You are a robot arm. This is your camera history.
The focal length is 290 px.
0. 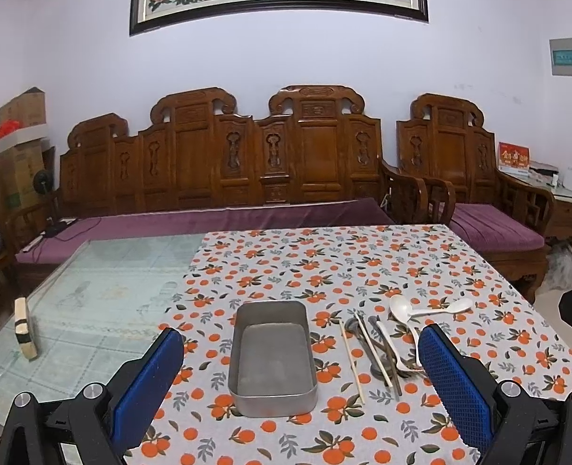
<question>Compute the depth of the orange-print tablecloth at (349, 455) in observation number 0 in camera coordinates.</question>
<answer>0.28 m.</answer>
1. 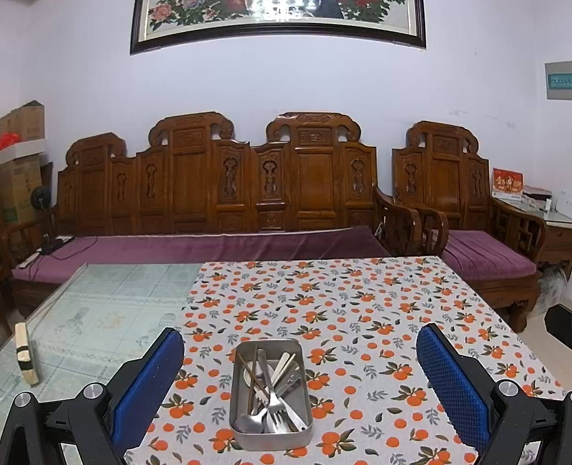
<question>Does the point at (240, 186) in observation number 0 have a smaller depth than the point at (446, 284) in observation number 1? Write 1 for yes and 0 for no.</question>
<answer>0</answer>
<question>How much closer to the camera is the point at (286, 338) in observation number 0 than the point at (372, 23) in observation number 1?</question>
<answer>0.85 m.</answer>
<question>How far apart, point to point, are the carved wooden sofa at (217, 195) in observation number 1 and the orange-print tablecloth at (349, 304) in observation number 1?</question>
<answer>1.10 m.</answer>
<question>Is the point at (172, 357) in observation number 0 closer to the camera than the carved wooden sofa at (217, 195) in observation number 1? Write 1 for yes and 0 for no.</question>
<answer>1</answer>
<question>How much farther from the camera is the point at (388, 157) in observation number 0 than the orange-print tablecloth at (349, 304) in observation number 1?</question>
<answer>0.87 m.</answer>
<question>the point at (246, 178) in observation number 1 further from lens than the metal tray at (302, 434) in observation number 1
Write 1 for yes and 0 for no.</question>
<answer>1</answer>
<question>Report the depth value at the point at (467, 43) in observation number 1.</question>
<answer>1.35 m.</answer>
